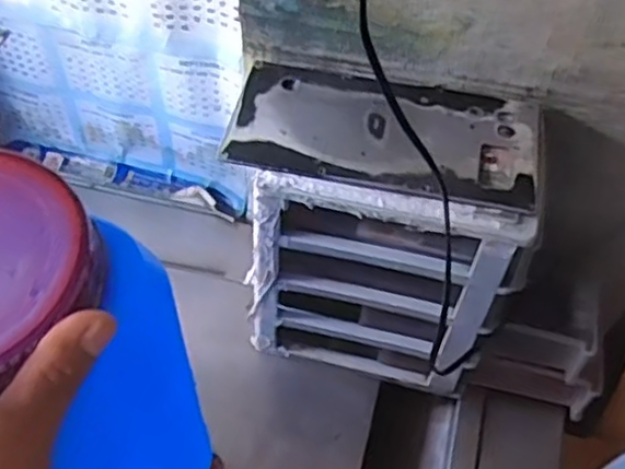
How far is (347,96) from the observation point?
0.621 m

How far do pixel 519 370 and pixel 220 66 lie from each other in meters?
0.408

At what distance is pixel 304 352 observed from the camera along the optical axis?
29.43 inches

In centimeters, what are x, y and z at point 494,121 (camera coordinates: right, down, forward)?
(14.8, -9.2, 60.7)

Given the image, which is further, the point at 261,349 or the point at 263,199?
the point at 261,349

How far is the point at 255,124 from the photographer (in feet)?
1.981

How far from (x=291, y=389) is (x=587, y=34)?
0.420 metres

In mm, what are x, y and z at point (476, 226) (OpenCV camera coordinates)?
(120, -6, 545)

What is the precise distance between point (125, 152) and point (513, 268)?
19.88 inches

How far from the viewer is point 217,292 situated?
799mm

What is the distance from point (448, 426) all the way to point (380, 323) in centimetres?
14.1

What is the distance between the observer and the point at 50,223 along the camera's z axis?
1.012 feet

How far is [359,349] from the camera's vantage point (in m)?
0.731

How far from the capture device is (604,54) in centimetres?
58.2

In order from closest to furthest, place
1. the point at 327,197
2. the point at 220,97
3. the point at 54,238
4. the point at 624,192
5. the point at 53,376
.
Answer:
the point at 53,376 → the point at 54,238 → the point at 327,197 → the point at 624,192 → the point at 220,97

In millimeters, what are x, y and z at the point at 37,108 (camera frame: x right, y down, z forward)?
(-322, -147, 868)

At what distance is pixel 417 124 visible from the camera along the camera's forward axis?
60.6 cm

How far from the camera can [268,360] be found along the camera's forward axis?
0.752m

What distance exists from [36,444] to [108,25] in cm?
54.2

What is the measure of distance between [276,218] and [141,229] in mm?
336

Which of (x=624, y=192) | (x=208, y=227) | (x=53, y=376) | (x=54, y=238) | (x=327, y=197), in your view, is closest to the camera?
(x=53, y=376)

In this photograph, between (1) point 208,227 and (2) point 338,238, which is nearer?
(2) point 338,238

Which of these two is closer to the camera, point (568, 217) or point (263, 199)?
point (263, 199)
